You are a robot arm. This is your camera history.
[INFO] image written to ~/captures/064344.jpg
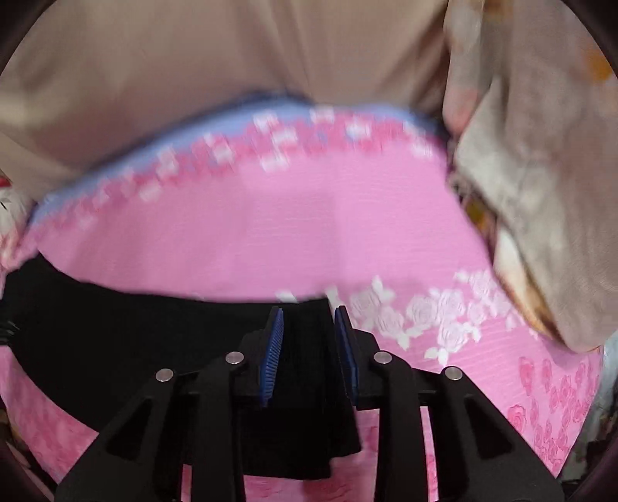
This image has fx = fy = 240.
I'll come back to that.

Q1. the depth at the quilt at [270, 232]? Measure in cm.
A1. 25.8

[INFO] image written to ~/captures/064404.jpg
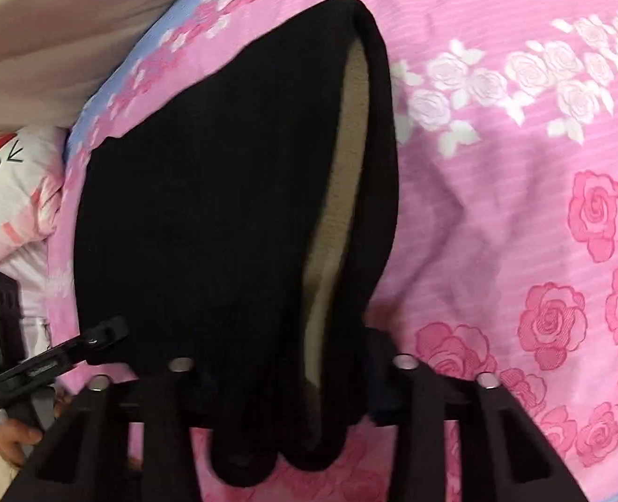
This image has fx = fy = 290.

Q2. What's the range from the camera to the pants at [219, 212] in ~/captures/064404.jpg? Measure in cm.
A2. 16.1

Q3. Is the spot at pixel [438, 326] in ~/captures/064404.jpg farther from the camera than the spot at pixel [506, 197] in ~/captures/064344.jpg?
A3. no

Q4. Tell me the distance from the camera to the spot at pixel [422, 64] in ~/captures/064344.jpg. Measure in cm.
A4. 25.5

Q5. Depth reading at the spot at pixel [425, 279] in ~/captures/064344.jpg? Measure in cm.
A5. 20.8

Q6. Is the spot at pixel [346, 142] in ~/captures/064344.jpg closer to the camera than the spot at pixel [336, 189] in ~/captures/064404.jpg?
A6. no

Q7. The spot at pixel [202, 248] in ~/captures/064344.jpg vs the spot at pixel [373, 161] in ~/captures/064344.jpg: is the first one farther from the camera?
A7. no

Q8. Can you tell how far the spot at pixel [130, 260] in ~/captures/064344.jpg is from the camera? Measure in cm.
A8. 26.6

